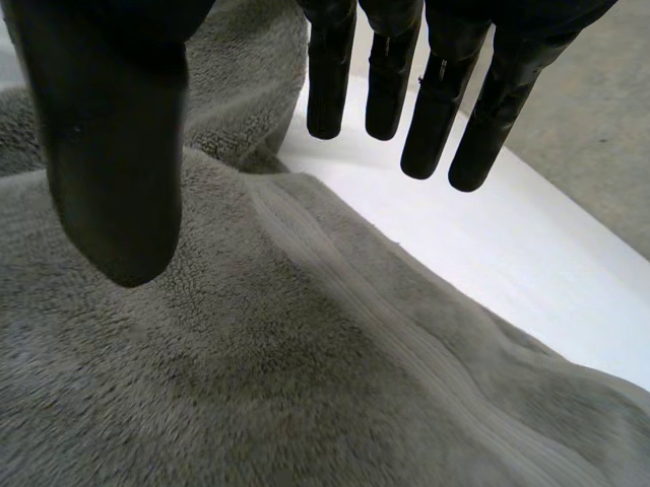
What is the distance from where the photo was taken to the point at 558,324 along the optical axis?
337 mm

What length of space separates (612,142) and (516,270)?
1.350 ft

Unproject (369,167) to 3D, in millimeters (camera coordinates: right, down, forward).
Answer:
(52, -79, 436)

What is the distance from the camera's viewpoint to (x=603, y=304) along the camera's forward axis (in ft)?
1.320

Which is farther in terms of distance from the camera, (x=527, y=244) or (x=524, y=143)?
(x=524, y=143)

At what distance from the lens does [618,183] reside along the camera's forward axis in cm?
62.2

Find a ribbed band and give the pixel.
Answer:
[396, 336]

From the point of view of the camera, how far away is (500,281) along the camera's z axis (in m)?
0.355

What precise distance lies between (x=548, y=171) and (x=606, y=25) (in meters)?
0.241

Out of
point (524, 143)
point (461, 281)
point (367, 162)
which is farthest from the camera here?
point (524, 143)

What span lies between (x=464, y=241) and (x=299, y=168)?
0.175m

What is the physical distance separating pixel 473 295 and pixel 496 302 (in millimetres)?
22

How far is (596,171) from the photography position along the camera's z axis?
25.54 inches

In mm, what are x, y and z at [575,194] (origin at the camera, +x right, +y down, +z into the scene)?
(431, -78, 674)

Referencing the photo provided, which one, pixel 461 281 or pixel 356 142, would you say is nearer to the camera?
pixel 461 281

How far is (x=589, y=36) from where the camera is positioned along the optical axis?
0.662m

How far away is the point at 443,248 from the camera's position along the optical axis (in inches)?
14.29

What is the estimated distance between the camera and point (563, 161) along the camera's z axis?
695 mm
